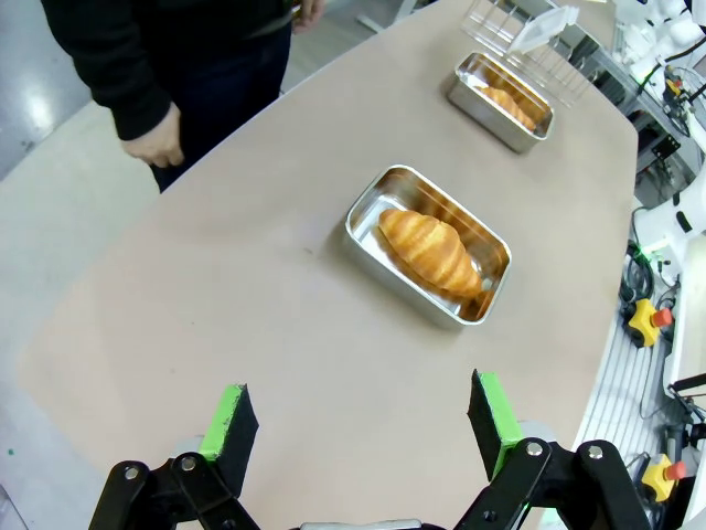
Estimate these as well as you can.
Input: quick one: x, y, z of the golden croissant-like bread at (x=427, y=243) from the camera in centimeters? axes x right, y down, z forward.
Output: (8.2, -3.1, 43.8)
